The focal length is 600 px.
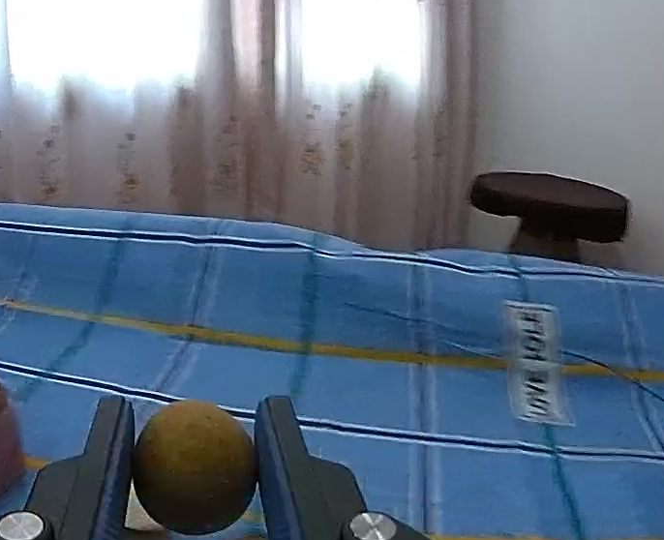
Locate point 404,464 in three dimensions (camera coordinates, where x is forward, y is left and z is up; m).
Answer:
(0.292, -0.040, -0.098)

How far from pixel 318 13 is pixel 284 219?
64.4 centimetres

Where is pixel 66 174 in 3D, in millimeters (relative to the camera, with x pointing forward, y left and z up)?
(1219, 586, 216)

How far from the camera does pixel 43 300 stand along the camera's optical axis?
1.388 ft

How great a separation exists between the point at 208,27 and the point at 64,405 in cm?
127.1

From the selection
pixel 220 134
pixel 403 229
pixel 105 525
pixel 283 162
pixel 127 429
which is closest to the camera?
pixel 105 525

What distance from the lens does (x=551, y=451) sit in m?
0.31

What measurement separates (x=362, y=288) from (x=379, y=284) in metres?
0.01

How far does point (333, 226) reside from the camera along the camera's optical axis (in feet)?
6.34

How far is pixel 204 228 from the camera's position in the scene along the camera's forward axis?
45.8cm

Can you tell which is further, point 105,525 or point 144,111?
point 144,111

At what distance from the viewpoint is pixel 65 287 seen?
43.1cm

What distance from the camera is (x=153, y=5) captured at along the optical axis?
50.21 inches

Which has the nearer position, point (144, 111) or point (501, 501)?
point (501, 501)

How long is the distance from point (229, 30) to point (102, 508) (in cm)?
145.9

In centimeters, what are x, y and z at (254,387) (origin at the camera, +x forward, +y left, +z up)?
(35.1, 4.5, -7.1)

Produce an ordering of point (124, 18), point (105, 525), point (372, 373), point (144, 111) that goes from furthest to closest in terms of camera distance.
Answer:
point (144, 111)
point (124, 18)
point (372, 373)
point (105, 525)

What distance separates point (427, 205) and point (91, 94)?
146.7cm

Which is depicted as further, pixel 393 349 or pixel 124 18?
pixel 124 18

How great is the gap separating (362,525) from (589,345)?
344 millimetres

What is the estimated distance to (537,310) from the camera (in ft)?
1.29

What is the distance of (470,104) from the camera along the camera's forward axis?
95.69 inches

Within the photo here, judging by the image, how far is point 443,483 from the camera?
27.9 centimetres
